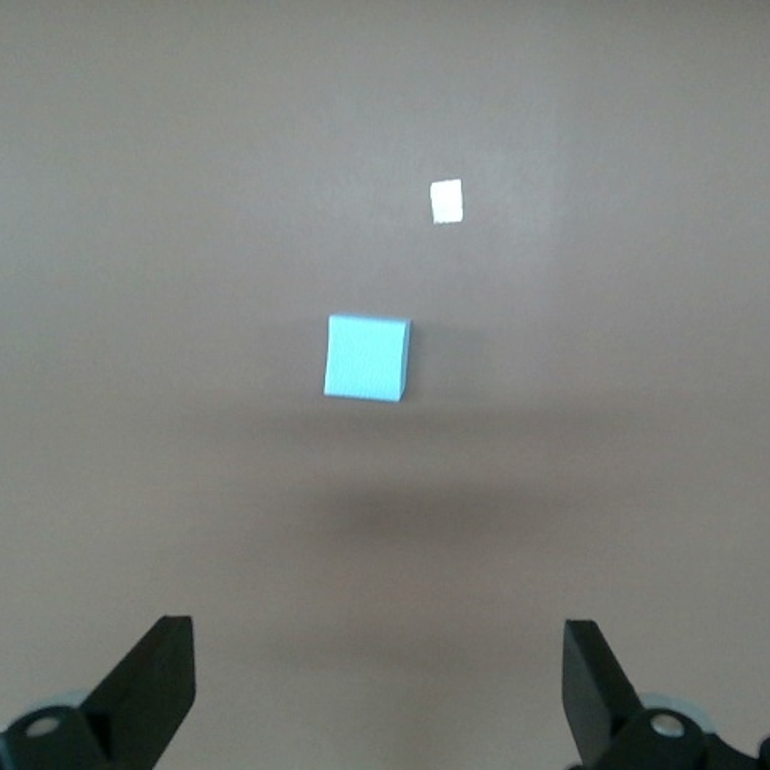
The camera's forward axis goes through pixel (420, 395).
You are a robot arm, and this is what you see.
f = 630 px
- Vector, fingertips to the small pale scrap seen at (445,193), camera axes x right, y up, z backward, m.
= [0.031, 0.229, -0.354]
